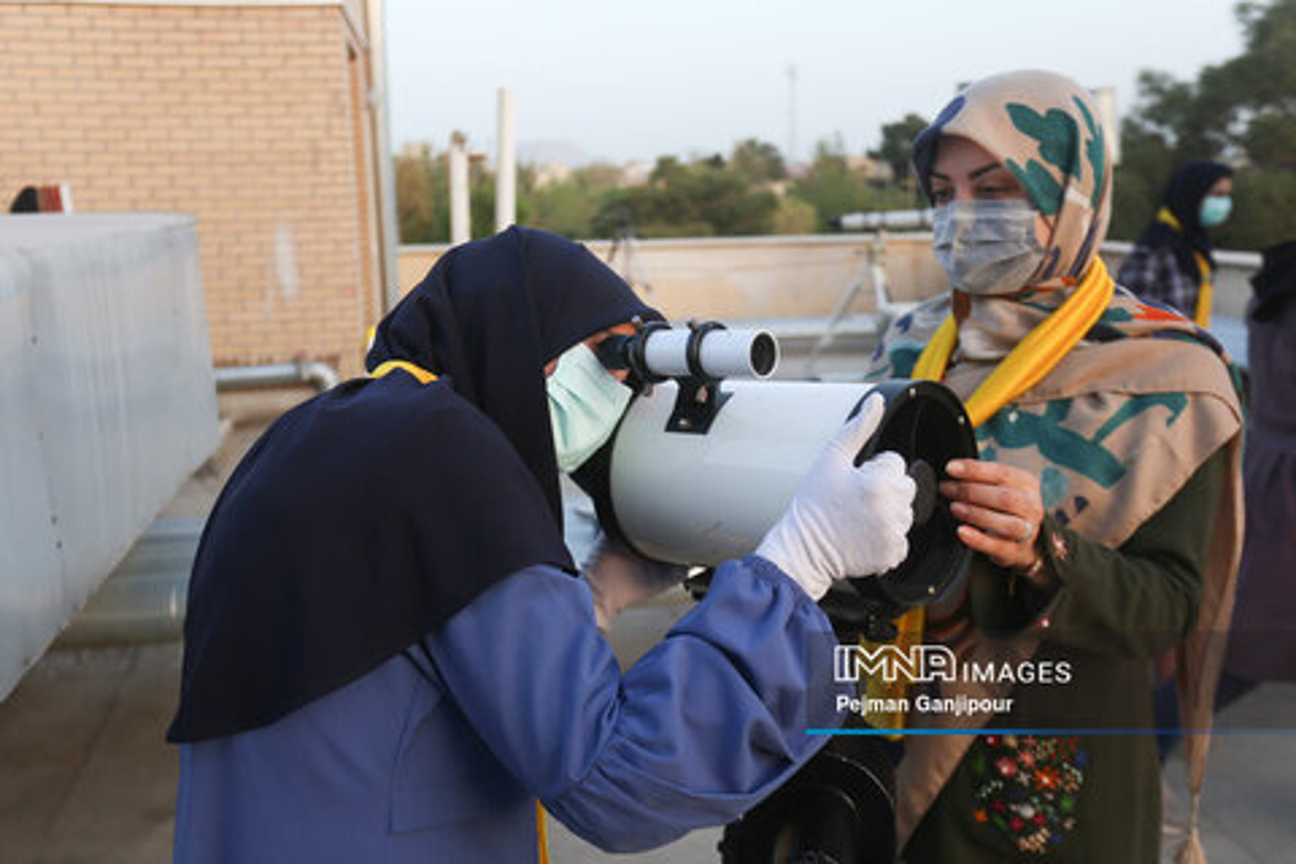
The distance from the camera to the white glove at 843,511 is 154.4 cm.
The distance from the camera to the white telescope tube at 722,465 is 169.9 cm.
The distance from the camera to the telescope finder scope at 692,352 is 167.9 cm.
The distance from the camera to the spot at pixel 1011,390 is 195.5 cm.
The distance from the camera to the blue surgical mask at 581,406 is 177.4 cm.
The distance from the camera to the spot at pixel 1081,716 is 193.4 cm.
